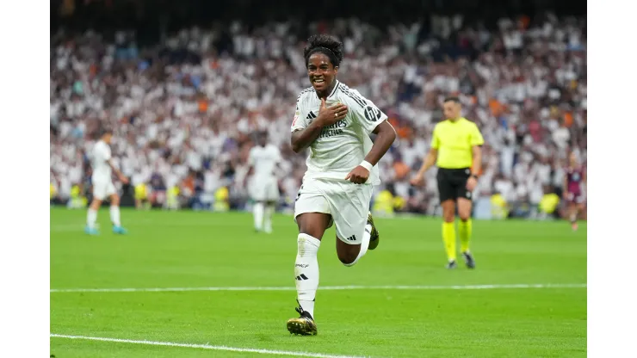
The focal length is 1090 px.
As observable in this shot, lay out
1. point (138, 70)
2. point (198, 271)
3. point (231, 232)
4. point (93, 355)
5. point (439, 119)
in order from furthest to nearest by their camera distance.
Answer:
1. point (138, 70)
2. point (439, 119)
3. point (231, 232)
4. point (198, 271)
5. point (93, 355)

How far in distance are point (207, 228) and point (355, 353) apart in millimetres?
19956

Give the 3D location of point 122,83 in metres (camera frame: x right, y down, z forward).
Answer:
(-8.13, -3.95, 45.22)

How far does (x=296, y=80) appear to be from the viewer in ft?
139

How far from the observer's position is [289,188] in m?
38.8

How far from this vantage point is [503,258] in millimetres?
18250

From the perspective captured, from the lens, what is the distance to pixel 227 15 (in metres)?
46.5

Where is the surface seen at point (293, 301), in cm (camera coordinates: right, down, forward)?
(-27, 133, 1178)

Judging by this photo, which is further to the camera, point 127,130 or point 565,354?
point 127,130

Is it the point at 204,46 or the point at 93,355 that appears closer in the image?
the point at 93,355

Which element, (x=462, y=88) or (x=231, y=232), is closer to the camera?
(x=231, y=232)

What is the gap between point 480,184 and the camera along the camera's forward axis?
3478 centimetres

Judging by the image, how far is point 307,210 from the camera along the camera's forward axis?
8.91 m

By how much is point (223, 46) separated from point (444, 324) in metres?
37.2

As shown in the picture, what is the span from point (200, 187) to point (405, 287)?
2765 centimetres

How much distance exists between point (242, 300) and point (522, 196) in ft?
79.1

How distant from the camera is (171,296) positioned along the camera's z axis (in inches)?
480

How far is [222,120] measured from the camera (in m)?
41.8

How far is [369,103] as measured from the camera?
8.98 meters

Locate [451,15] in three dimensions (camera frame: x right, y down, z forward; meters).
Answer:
(5.13, -6.29, 41.97)

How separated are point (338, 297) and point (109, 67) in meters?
35.6

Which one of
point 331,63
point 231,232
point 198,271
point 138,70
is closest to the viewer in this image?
point 331,63

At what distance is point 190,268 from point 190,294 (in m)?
3.60
